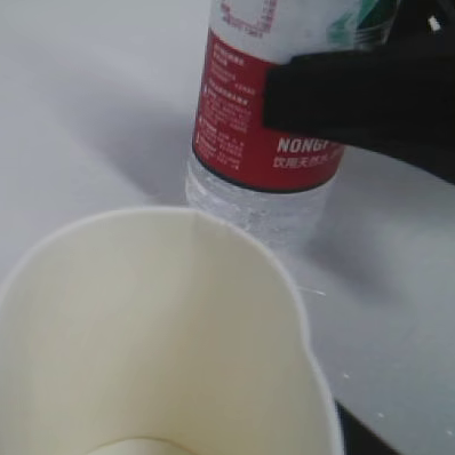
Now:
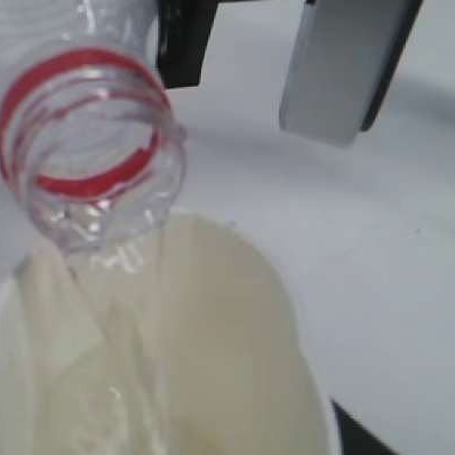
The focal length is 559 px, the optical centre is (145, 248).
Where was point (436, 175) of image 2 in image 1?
out of view
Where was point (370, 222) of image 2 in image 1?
out of view
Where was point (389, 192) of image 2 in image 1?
out of view
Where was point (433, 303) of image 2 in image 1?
out of view
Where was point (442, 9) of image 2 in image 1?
out of view
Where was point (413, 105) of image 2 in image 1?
out of view
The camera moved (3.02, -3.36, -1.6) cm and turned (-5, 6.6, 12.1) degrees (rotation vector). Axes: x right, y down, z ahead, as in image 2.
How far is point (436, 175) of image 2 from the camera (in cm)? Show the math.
Match in image 1: out of view, so can't triangulate
Depth ≈ 35.3 cm
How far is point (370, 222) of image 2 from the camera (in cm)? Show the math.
Match in image 1: out of view, so can't triangulate
Depth ≈ 31.8 cm
